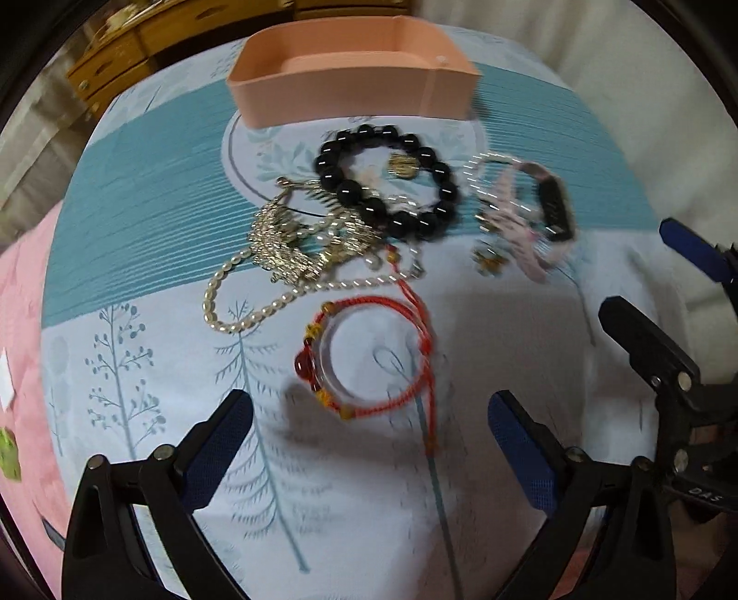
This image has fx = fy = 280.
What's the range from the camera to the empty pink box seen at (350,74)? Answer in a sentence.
Looking through the camera, the empty pink box seen at (350,74) is about 0.135 m away.
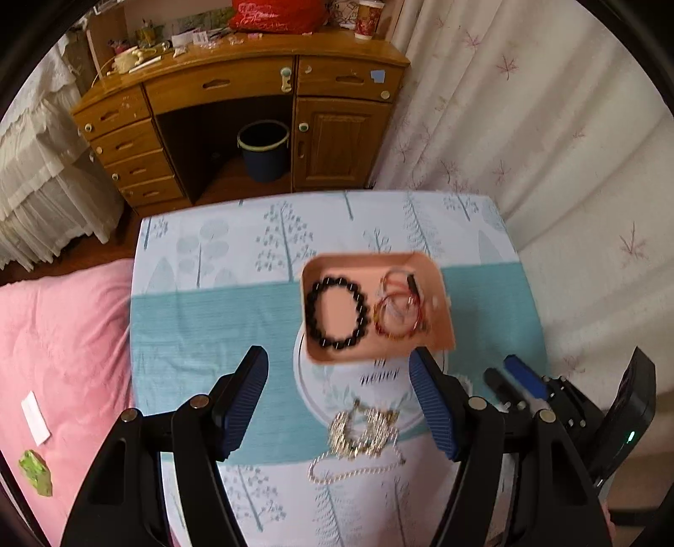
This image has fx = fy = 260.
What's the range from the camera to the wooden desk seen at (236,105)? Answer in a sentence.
Looking through the camera, the wooden desk seen at (236,105) is about 0.951 m away.
